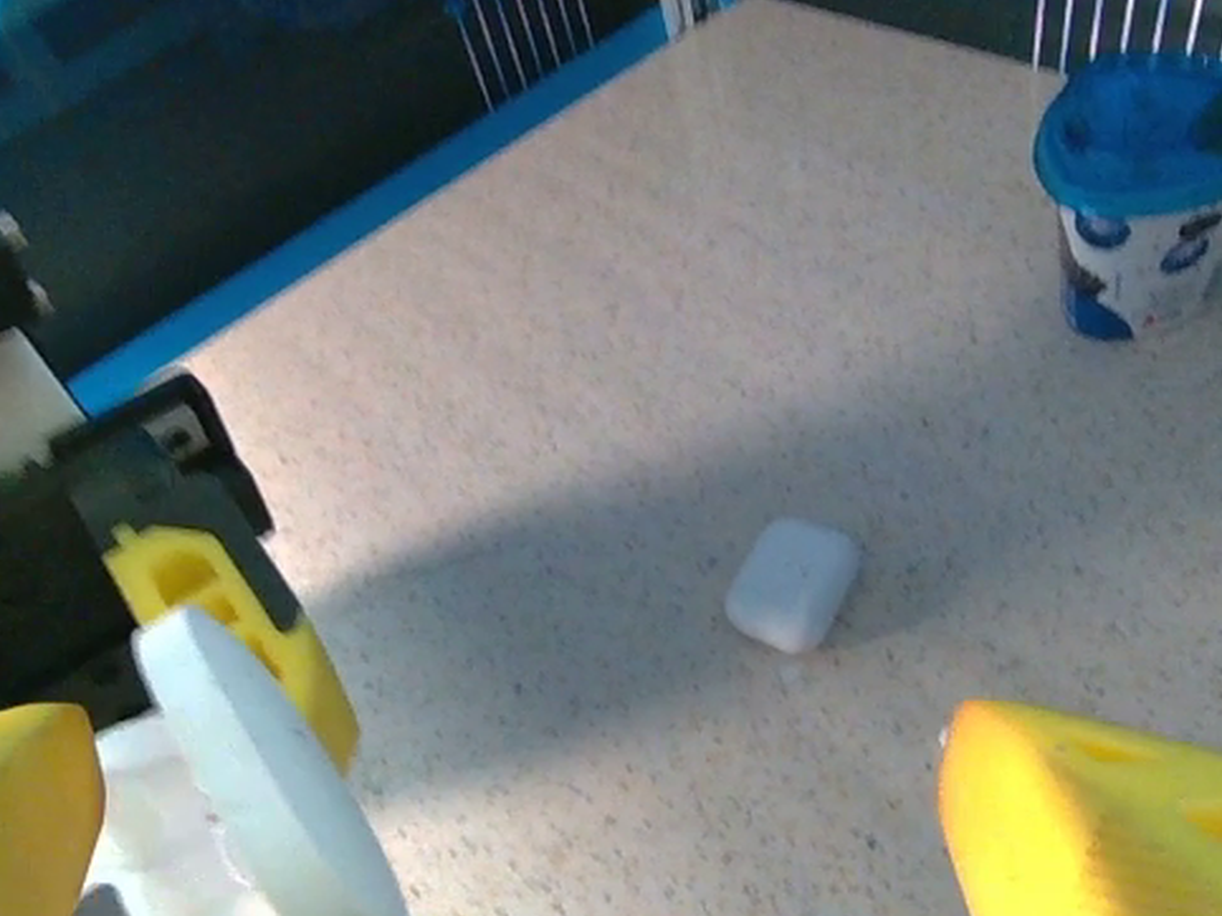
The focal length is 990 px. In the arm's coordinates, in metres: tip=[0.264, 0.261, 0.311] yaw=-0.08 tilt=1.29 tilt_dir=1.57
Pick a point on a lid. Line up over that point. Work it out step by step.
Lid: pixel (259, 795)
Where the gripper would land: below the picture
Gap right in the picture ≈ -0.039 m
Gap up in the picture ≈ 0.010 m
Picture right, in the arm's axes = (cos(yaw), sin(yaw)) = (cos(-0.08), sin(-0.08)) = (0.997, -0.080)
Picture up, in the arm's axes = (-sin(yaw), cos(yaw)) = (0.080, 0.997)
Move = gap right × picture right + gap up × picture up = -0.039 × (0.997, -0.080) + 0.010 × (0.080, 0.997) = (-0.038, 0.013) m
Target = tip + move = (0.264, 0.261) + (-0.038, 0.013) = (0.226, 0.274) m
Length of the move = √((-0.038)² + 0.013²) = 0.040 m
Already lined up (within 0.02 m)? 0.040 ≥ 0.02, so no
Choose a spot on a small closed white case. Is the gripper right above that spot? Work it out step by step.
Small closed white case: pixel (795, 580)
Where the gripper would land: below the picture
Gap right in the picture ≈ 0.044 m
Gap up in the picture ≈ 0.203 m
Picture right, in the arm's axes = (cos(yaw), sin(yaw)) = (cos(-0.08), sin(-0.08)) = (0.997, -0.080)
Picture up, in the arm's axes = (-sin(yaw), cos(yaw)) = (0.080, 0.997)
Move = gap right × picture right + gap up × picture up = 0.044 × (0.997, -0.080) + 0.203 × (0.080, 0.997) = (0.060, 0.199) m
Target = tip + move = (0.264, 0.261) + (0.060, 0.199) = (0.324, 0.460) m
Length of the move = √(0.060² + 0.199²) = 0.208 m
Lined up (within 0.02 m)? 0.208 ≥ 0.02, so no
